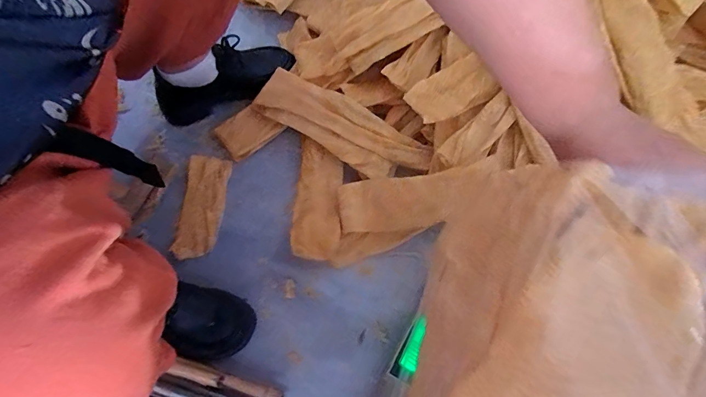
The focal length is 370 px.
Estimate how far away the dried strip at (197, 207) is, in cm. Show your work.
Edges: (212, 156), (189, 259)
Real span ≈ 17.2 cm
Apparent span = √((212 − 189)² + (259 − 156)²) = 106 px
Depth = focal length × real span ÷ apparent span = 370 × 17.2 ÷ 106 = 60.0 cm
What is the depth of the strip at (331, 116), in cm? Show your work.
Edges: (270, 77), (425, 169)
Real span ≈ 29.9 cm
Apparent span = √((425 − 270)² + (169 − 77)²) = 180 px
Depth = focal length × real span ÷ apparent span = 370 × 29.9 ÷ 180 = 61.5 cm
